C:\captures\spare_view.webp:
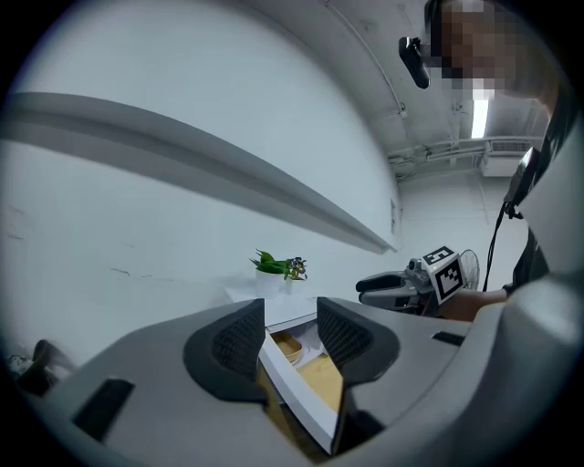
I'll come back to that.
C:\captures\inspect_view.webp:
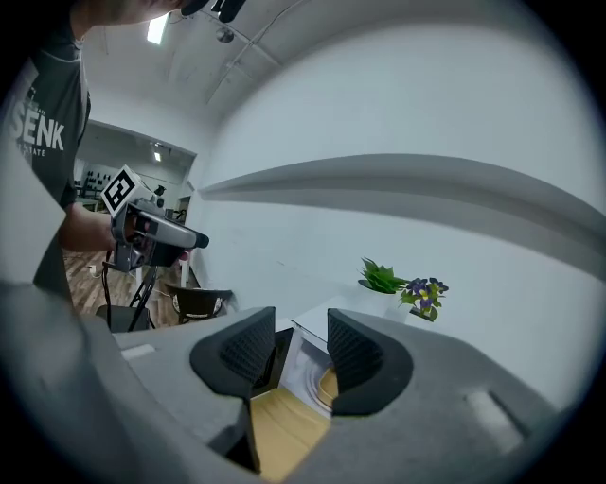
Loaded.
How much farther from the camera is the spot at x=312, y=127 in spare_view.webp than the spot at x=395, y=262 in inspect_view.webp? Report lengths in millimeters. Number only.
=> 189
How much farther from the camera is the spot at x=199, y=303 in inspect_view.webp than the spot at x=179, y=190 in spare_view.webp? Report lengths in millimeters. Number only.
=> 395
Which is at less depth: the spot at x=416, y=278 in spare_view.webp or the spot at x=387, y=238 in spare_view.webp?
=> spot at x=416, y=278 in spare_view.webp
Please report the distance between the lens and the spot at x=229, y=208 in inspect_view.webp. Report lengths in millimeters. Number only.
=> 1310
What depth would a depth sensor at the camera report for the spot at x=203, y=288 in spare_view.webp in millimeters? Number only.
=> 464
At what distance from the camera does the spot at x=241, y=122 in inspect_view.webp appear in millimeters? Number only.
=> 1127
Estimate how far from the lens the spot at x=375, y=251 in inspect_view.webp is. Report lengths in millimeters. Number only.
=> 502
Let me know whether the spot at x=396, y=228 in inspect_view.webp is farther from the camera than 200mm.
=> Yes.
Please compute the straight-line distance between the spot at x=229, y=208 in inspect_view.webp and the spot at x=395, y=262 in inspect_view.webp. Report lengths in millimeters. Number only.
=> 1410
